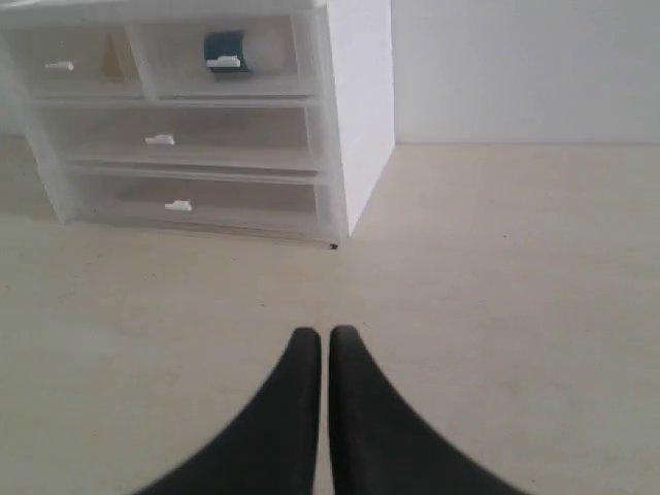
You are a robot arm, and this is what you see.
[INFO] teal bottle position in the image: column 224, row 48
